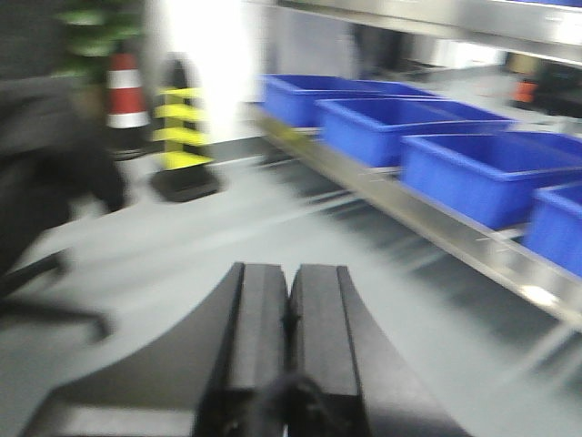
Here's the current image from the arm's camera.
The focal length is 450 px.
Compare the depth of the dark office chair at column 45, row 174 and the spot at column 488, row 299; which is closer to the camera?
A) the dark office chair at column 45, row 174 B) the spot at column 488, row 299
A) the dark office chair at column 45, row 174
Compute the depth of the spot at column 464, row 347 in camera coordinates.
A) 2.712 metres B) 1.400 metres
B) 1.400 metres
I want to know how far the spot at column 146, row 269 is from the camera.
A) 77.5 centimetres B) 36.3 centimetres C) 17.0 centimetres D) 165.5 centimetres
D) 165.5 centimetres
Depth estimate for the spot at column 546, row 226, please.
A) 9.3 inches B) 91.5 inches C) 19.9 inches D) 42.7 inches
D) 42.7 inches
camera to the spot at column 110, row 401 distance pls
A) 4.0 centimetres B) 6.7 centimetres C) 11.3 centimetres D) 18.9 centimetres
B) 6.7 centimetres
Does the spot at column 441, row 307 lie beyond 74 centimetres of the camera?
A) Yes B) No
A) Yes
